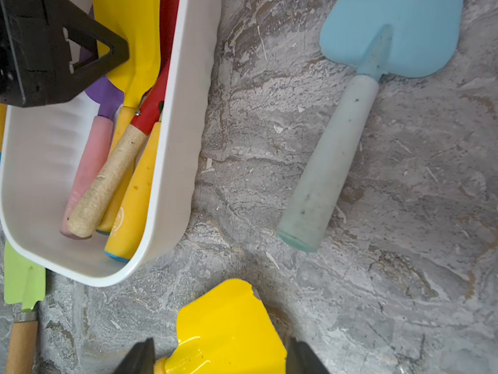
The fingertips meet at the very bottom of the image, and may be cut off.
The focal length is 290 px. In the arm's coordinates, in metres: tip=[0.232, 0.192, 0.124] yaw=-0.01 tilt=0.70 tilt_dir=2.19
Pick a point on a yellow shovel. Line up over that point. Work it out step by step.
Yellow shovel: at (229, 354)
Going straight down, the gripper lands at: (299, 285)
Gap right in the picture: about -0.049 m
Gap up in the picture: about -0.050 m
Picture right, in the arm's axes = (cos(yaw), sin(yaw)) = (cos(-0.01), sin(-0.01)) = (1.000, -0.010)
Picture up, in the arm's axes = (-sin(yaw), cos(yaw)) = (0.010, 1.000)
Move = gap right * picture right + gap up * picture up = -0.049 * (1.000, -0.010) + (-0.050) * (0.010, 1.000) = (-0.050, -0.050) m
Target = tip + move = (0.232, 0.192) + (-0.050, -0.050) = (0.182, 0.142) m
Length of the move = sqrt((-0.050)^2 + (-0.050)^2) = 0.071 m
Already lined up (within 0.02 m)? 0.071 >= 0.02, so no
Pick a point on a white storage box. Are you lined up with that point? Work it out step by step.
White storage box: at (44, 139)
Going straight down, the gripper lands at: (299, 285)
Gap right in the picture: about -0.211 m
Gap up in the picture: about 0.105 m
Picture right, in the arm's axes = (cos(yaw), sin(yaw)) = (cos(-0.01), sin(-0.01)) = (1.000, -0.010)
Picture up, in the arm's axes = (-sin(yaw), cos(yaw)) = (0.010, 1.000)
Move = gap right * picture right + gap up * picture up = -0.211 * (1.000, -0.010) + 0.105 * (0.010, 1.000) = (-0.210, 0.107) m
Target = tip + move = (0.232, 0.192) + (-0.210, 0.107) = (0.022, 0.299) m
Length of the move = sqrt((-0.210)^2 + 0.107^2) = 0.236 m
Lined up (within 0.02 m)? 0.236 >= 0.02, so no
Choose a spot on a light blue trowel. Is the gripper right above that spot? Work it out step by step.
Light blue trowel: at (391, 27)
Going straight down, the gripper lands at: (299, 285)
Gap right in the picture: about 0.059 m
Gap up in the picture: about 0.152 m
Picture right, in the arm's axes = (cos(yaw), sin(yaw)) = (cos(-0.01), sin(-0.01)) = (1.000, -0.010)
Picture up, in the arm's axes = (-sin(yaw), cos(yaw)) = (0.010, 1.000)
Move = gap right * picture right + gap up * picture up = 0.059 * (1.000, -0.010) + 0.152 * (0.010, 1.000) = (0.061, 0.151) m
Target = tip + move = (0.232, 0.192) + (0.061, 0.151) = (0.293, 0.343) m
Length of the move = sqrt(0.061^2 + 0.151^2) = 0.163 m
Lined up (within 0.02 m)? 0.163 >= 0.02, so no
